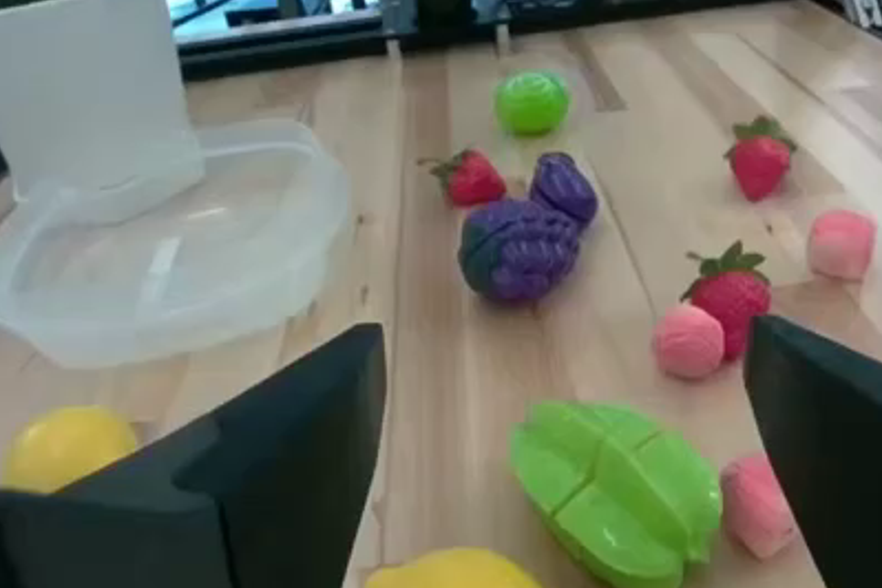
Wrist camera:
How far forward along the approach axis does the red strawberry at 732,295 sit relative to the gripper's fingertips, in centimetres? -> About 17.5 centimetres.
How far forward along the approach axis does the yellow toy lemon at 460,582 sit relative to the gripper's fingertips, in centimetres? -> About 5.0 centimetres.
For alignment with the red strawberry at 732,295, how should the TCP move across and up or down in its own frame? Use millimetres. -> Aligning the claw with the red strawberry at 732,295 in gripper coordinates takes 88 millimetres to the right and 73 millimetres down.
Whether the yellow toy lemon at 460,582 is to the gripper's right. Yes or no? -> No
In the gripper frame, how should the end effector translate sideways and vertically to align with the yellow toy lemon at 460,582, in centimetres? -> It's 1.9 centimetres to the left and 9.9 centimetres down in the gripper's frame.
